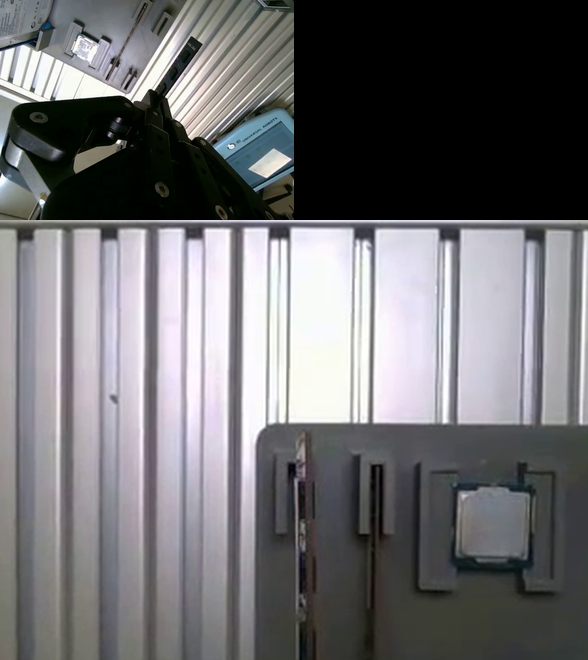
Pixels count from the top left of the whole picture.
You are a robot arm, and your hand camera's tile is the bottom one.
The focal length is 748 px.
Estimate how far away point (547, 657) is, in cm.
34.0
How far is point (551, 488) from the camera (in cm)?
32.7
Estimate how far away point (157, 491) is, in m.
0.348
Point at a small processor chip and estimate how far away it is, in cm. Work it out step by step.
Position in the image: (491, 525)
Endpoints: (493, 485), (493, 566)
Size in pixels = 566 − 485 = 81 px
Physical size ≈ 3.6 cm
Depth = focal length × physical size ÷ size in pixels = 748 × 3.6 ÷ 81 = 33.2 cm
